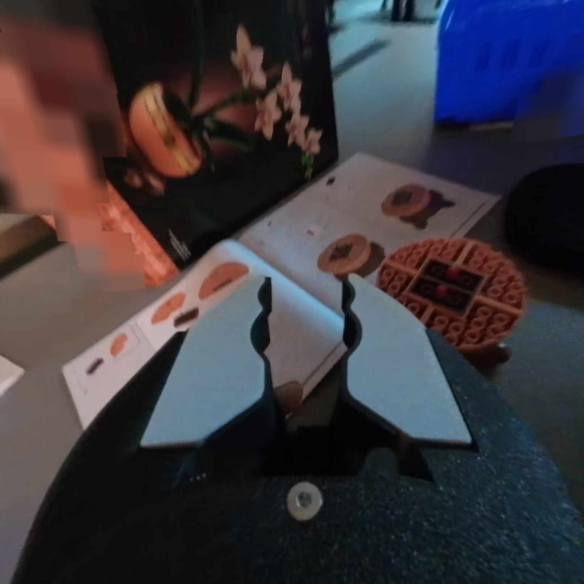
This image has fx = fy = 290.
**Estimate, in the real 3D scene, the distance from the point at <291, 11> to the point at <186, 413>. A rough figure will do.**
Approximately 31cm.

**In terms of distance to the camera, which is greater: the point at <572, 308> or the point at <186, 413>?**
The point at <572, 308>.

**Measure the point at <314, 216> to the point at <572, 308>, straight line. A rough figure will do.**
Approximately 23cm.

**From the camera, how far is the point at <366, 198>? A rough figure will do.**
Approximately 32cm.

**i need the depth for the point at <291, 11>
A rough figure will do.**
Approximately 25cm.

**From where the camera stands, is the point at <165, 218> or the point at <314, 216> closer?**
The point at <165, 218>.

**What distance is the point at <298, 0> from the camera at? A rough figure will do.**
Approximately 25cm.

